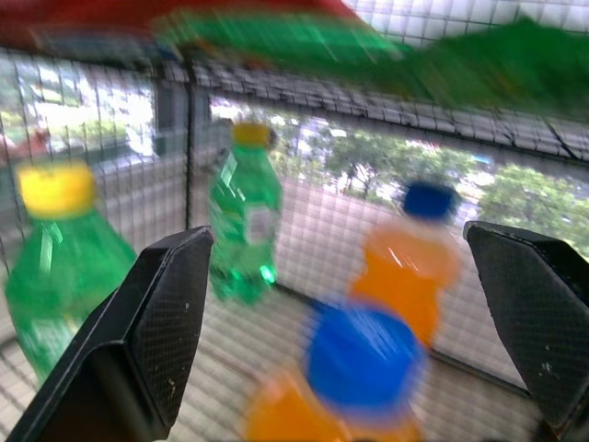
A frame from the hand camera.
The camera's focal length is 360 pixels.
The nearer to the camera, of the point at (525,319) and the point at (34,298), is the point at (525,319).
The point at (234,377) and the point at (525,319) sit about 22.8 centimeters from each other.
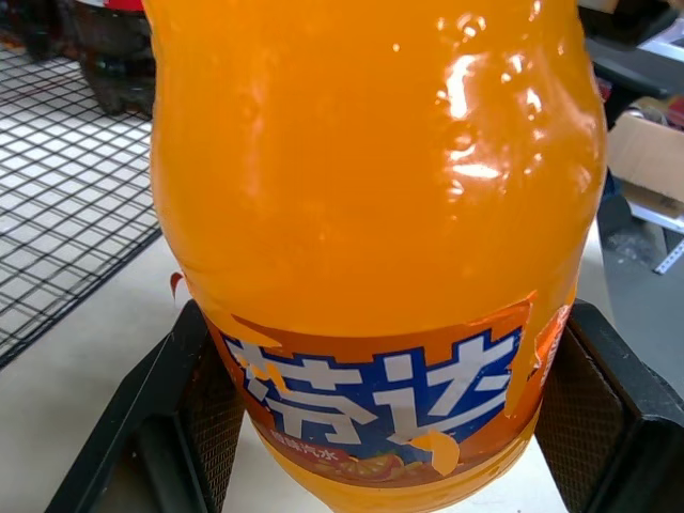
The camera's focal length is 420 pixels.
The nearer to the camera, of the point at (44,57) and the point at (344,437), is the point at (344,437).
The point at (344,437) and the point at (501,404) sit about 2.3 centimeters from each other.
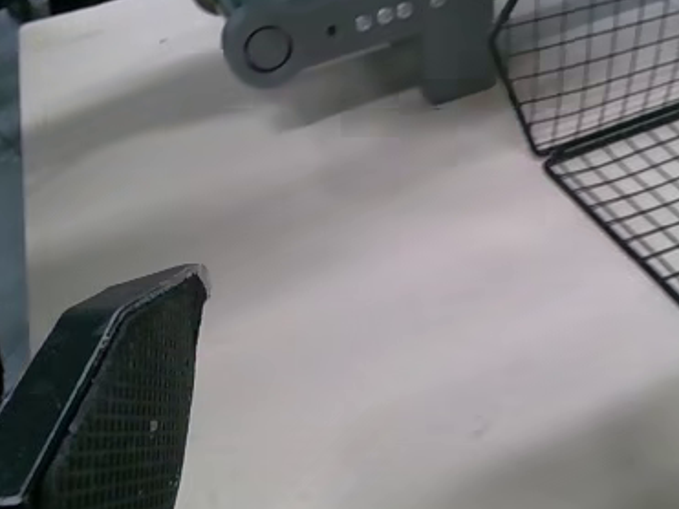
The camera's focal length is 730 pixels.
The nearer to the camera, of the point at (334,396) and the point at (165,231), is the point at (334,396).
The point at (74,420) and the point at (341,372) sit about 19.5 centimeters from each other.
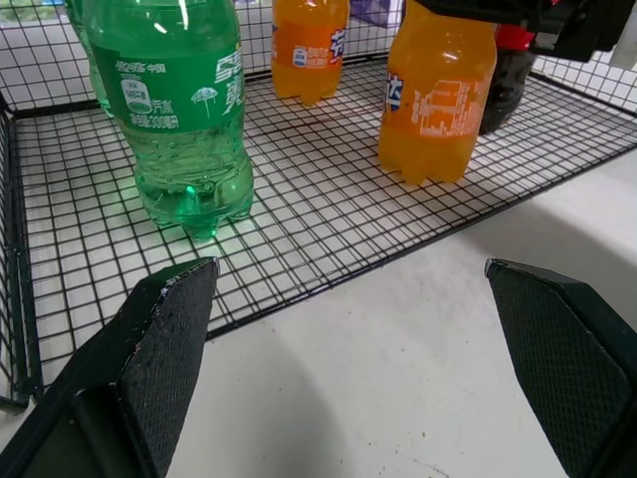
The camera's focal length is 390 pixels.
The nearer to the camera, of the point at (153,118) and the point at (174,313), is the point at (174,313).
The point at (518,61) and the point at (174,313) sit about 30.8 centimeters from each other.
